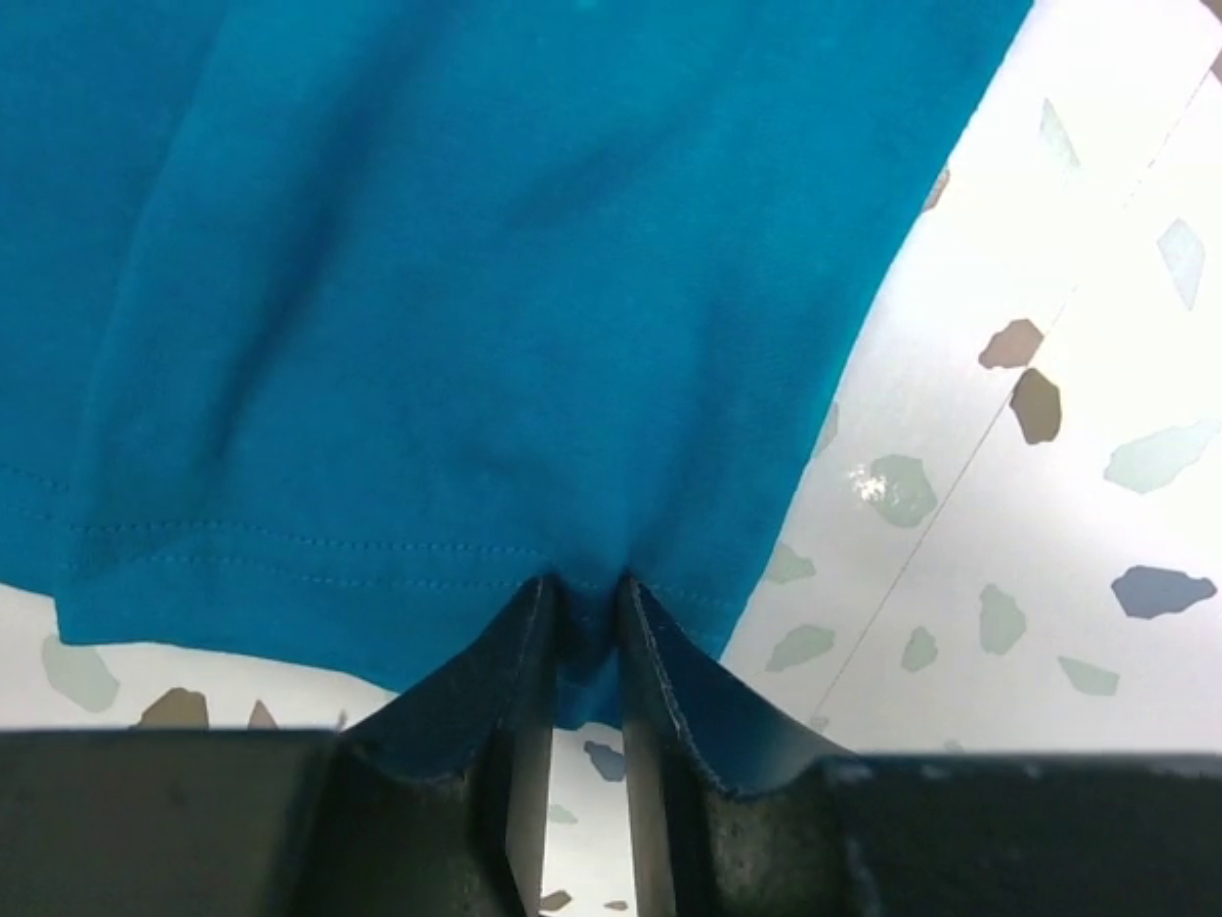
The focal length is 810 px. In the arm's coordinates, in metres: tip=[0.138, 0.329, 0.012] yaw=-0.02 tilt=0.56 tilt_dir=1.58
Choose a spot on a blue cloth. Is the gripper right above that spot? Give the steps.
Blue cloth: at (342, 316)
Going straight down, the gripper lands at: (586, 600)
Gap right in the image ≈ -0.040 m
Gap up in the image ≈ 0.052 m
Image right, in the arm's axes = (cos(yaw), sin(yaw)) = (cos(-0.02), sin(-0.02)) = (1.000, -0.020)
Image up, in the arm's axes = (-sin(yaw), cos(yaw)) = (0.020, 1.000)
Move = gap right * image right + gap up * image up = -0.040 * (1.000, -0.020) + 0.052 * (0.020, 1.000) = (-0.039, 0.053) m
New position = tip + move = (0.138, 0.329) + (-0.039, 0.053) = (0.099, 0.382) m
Distance to move = sqrt((-0.039)^2 + 0.053^2) = 0.066 m
Lined up (within 0.02 m)? 0.066 >= 0.02, so no
